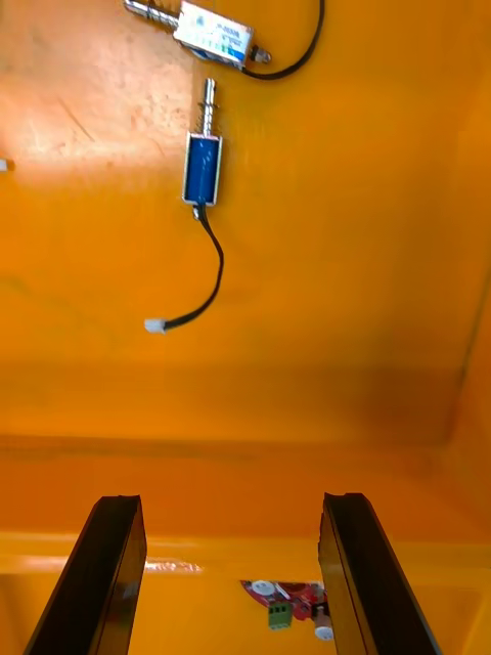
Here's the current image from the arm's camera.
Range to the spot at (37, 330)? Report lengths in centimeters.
22.4 cm
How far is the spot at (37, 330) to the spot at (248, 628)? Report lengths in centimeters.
28.6 cm
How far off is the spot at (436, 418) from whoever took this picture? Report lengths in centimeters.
24.1 cm
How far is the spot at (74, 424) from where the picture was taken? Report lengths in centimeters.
24.7 cm
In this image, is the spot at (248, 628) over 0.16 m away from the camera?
yes
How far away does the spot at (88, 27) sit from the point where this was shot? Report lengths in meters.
0.170 m
